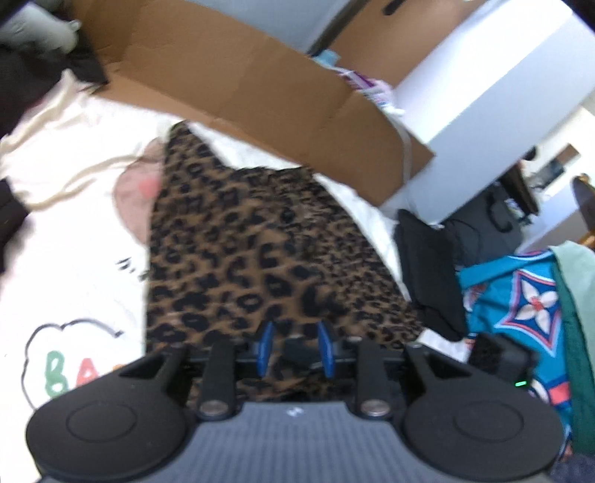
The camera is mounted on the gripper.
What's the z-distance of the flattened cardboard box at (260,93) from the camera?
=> About 48.6 cm.
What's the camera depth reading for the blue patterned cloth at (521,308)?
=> About 49.0 cm.
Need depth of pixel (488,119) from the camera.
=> About 44.8 cm.
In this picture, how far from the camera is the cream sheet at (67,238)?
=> About 22.5 cm.
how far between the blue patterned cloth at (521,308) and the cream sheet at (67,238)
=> About 84.9 cm.
